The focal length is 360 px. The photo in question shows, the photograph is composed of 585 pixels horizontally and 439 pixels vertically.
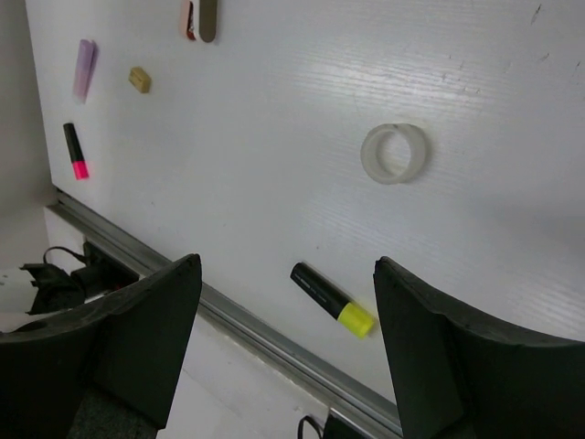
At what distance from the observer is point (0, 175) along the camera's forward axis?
0.751 metres

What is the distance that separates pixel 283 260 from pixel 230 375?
24.4 cm

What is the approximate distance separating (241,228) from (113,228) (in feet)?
1.157

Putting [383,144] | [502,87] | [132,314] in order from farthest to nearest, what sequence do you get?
1. [383,144]
2. [502,87]
3. [132,314]

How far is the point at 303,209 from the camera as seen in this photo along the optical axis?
0.390m

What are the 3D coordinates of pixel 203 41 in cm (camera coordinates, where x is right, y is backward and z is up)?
(-11.4, -41.7, 20.5)

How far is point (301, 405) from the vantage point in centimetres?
46.5

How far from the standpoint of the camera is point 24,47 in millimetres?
709

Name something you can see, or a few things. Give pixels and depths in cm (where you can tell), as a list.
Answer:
- tape ring (393, 152)
- black-and-pink highlighter (74, 151): 66.4 cm

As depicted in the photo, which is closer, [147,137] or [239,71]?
[239,71]

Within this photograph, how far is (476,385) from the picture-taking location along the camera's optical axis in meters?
0.063

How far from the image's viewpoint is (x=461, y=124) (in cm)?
27.7

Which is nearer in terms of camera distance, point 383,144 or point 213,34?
point 383,144

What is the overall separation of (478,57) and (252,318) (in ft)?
1.311

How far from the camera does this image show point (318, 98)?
345 mm

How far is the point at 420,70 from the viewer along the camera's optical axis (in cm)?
28.5

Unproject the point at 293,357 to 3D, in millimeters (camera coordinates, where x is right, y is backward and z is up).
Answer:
(-9, -463, -181)

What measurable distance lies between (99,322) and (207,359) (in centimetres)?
55.0
